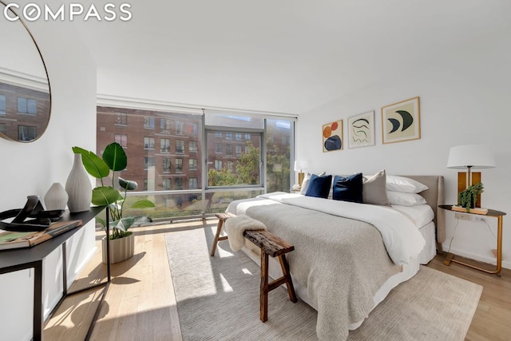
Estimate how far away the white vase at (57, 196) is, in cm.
134.5
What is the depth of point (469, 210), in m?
1.994
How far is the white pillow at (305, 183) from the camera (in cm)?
338.9
